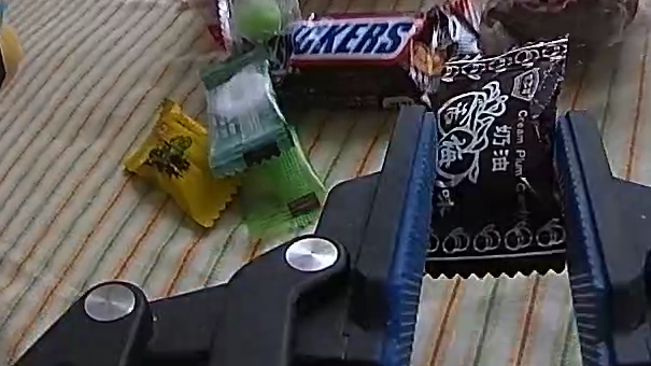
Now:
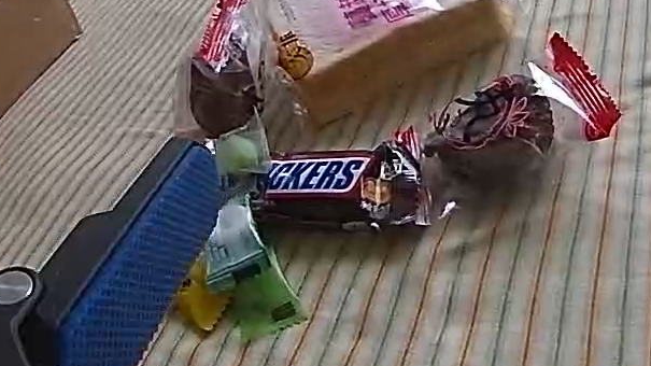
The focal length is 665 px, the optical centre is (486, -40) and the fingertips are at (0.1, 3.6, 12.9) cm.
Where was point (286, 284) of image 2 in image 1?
[309, 171]
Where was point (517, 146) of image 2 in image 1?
[602, 11]
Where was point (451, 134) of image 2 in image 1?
out of view
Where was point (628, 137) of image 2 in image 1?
out of view
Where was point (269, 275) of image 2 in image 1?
[289, 158]
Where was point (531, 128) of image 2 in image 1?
out of view
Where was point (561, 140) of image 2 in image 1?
[647, 11]
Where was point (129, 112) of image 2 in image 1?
out of view
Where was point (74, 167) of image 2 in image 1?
[63, 38]
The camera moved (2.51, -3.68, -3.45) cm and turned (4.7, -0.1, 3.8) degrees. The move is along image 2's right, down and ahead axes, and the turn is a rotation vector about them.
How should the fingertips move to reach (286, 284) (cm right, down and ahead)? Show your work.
Match in image 1: (309, 171)
Lens distortion: too large to triangulate
Estimated depth ≈ 20.1 cm
Right of the camera ≈ -6.9 cm
Down from the camera ≈ 11.1 cm
From the fingertips = (right, down, depth) - fingertips = (-6.9, 11.1, 20.1) - (0.1, 3.6, 12.9) = (-7.0, 7.5, 7.2) cm
Between the fingers? no
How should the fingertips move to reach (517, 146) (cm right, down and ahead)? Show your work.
Match in image 1: (602, 11)
Lens distortion: small
Corrected for the turn = (602, 11) rotated by (-4.7, 0.1, -3.8) degrees = (609, 58)
Disparity in x = 609 - 517 = 92 px
Pixels from centre = 609 - 486 = 123 px
Depth = (focal length · move right - pixels from centre · move ahead) / disparity = (665 · 2.51 - 123 · (-3.45)) / 92 = (1669.15 - (-424.35)) / 92 = 2093.5 / 92 = 22.8 cm
Right of the camera ≈ 1.1 cm
Down from the camera ≈ 6.5 cm
From the fingertips = (right, down, depth) - fingertips = (1.1, 6.5, 22.8) - (0.1, 3.6, 12.9) = (1.0, 2.9, 9.9) cm
Between the fingers? no
